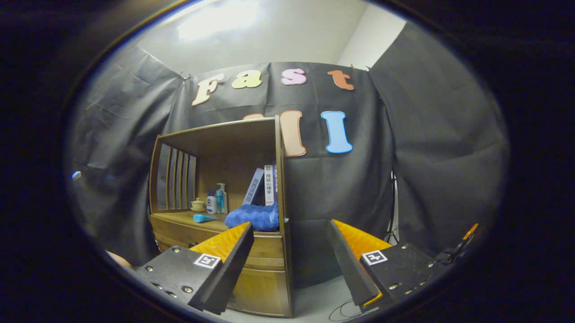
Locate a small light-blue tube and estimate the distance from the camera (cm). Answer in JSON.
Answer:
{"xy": [203, 218], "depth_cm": 42.4}

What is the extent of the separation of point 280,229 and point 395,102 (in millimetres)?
1165

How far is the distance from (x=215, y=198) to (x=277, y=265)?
51.0 cm

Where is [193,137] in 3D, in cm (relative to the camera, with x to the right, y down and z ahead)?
(-41.7, -14.4, 51.4)

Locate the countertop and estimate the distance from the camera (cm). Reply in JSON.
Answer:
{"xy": [179, 218], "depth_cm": 43.7}

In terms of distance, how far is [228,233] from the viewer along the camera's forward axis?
111 millimetres

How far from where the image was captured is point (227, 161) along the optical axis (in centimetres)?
78.3

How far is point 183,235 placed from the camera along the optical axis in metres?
0.35

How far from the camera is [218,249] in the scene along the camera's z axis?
3.24 inches

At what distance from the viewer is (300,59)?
114.7 centimetres

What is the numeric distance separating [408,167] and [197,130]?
1.12 metres

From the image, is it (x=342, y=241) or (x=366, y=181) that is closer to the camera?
(x=342, y=241)

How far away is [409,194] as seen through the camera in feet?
2.26

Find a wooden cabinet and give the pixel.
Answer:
[265, 287]

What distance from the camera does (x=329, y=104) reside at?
88.1 centimetres

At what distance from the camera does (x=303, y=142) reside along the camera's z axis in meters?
0.82

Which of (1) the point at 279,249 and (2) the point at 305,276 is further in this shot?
(2) the point at 305,276

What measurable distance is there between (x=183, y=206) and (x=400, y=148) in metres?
1.39

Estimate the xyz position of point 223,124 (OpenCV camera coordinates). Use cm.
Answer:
(-23.3, -17.0, 45.0)

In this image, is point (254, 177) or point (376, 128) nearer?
point (254, 177)
